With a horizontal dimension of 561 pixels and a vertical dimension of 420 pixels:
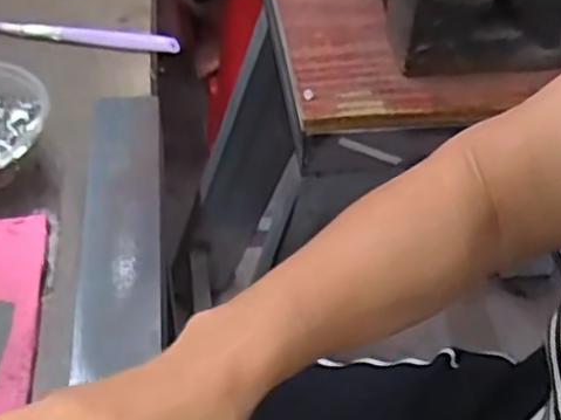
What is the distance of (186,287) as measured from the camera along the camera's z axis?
3.926 feet

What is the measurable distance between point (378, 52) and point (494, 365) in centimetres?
28.7

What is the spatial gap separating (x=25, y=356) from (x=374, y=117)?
1.135 feet

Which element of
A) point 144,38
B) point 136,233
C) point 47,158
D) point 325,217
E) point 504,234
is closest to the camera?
point 504,234

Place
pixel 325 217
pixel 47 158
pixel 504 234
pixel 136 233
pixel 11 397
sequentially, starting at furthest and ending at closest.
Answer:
1. pixel 325 217
2. pixel 47 158
3. pixel 136 233
4. pixel 504 234
5. pixel 11 397

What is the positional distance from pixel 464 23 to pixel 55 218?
364 millimetres

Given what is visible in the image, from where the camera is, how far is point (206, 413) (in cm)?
29.3

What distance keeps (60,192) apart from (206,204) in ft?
1.886

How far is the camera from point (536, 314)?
30.75 inches

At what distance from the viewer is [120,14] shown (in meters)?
0.626

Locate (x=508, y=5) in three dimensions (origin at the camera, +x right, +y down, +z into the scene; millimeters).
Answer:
(183, -165, 614)

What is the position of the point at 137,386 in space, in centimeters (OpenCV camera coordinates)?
(-5.8, 7.2, 29.6)

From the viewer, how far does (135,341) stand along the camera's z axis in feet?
1.339

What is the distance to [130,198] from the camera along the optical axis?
1.547ft

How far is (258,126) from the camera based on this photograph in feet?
3.149

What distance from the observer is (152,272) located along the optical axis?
44.1 cm

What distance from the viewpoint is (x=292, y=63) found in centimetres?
65.8

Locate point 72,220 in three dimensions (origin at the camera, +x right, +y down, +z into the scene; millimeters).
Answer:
(-134, 7, 465)

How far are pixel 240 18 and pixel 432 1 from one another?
0.887 m

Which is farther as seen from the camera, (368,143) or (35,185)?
(368,143)

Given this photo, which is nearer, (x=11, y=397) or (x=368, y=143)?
(x=11, y=397)

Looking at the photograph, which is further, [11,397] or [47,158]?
[47,158]

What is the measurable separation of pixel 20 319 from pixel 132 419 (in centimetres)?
15.5
